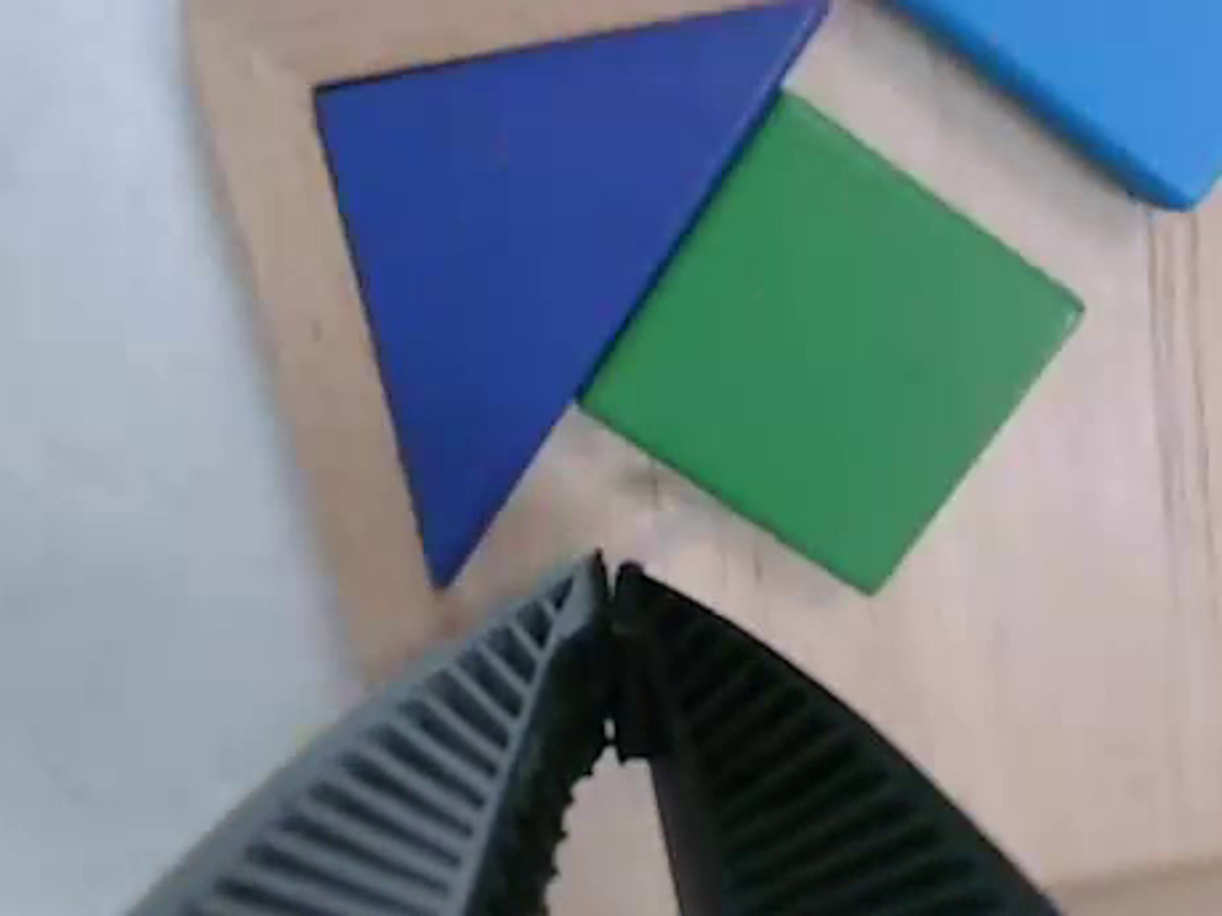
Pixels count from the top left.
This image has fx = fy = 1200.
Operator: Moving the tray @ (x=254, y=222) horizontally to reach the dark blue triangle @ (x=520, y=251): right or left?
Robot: right
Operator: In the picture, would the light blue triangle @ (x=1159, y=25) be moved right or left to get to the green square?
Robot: left
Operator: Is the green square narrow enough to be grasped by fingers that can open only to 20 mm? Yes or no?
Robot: no
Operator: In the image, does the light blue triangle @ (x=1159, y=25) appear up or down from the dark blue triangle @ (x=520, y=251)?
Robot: up
